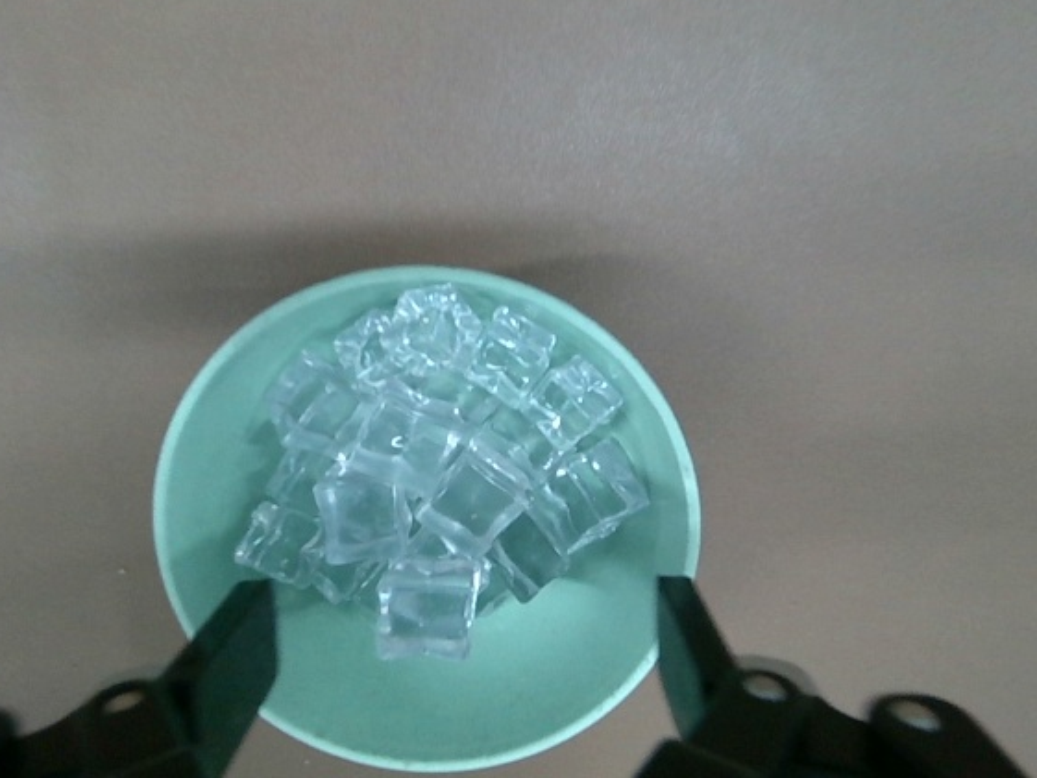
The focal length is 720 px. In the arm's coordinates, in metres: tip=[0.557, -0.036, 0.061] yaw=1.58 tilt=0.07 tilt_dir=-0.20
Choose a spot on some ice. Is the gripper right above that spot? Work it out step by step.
Ice: at (424, 594)
Spot straight below the gripper: (473, 534)
Error right in the picture ≈ -0.014 m
Error up in the picture ≈ -0.017 m
Picture right, in the arm's axes = (cos(yaw), sin(yaw)) = (cos(1.58), sin(1.58)) = (-0.009, 1.000)
Picture up, in the arm's axes = (-sin(yaw), cos(yaw)) = (-1.000, -0.009)
Move = error right * picture right + error up * picture up = -0.014 * (-0.009, 1.000) + (-0.017) * (-1.000, -0.009) = (0.017, -0.014) m
New position = tip + move = (0.557, -0.036) + (0.017, -0.014) = (0.574, -0.050) m
Length of the move = sqrt(0.017^2 + (-0.014)^2) = 0.022 m
Lined up (within 0.02 m)? 0.022 >= 0.02, so no
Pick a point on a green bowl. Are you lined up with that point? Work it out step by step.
Green bowl: at (559, 658)
Spot straight below the gripper: (473, 534)
Error right in the picture ≈ 0.023 m
Error up in the picture ≈ -0.030 m
Picture right, in the arm's axes = (cos(yaw), sin(yaw)) = (cos(1.58), sin(1.58)) = (-0.009, 1.000)
Picture up, in the arm's axes = (-sin(yaw), cos(yaw)) = (-1.000, -0.009)
Move = error right * picture right + error up * picture up = 0.023 * (-0.009, 1.000) + (-0.030) * (-1.000, -0.009) = (0.030, 0.023) m
New position = tip + move = (0.557, -0.036) + (0.030, 0.023) = (0.587, -0.013) m
Length of the move = sqrt(0.030^2 + 0.023^2) = 0.038 m
Lined up (within 0.02 m)? 0.038 >= 0.02, so no
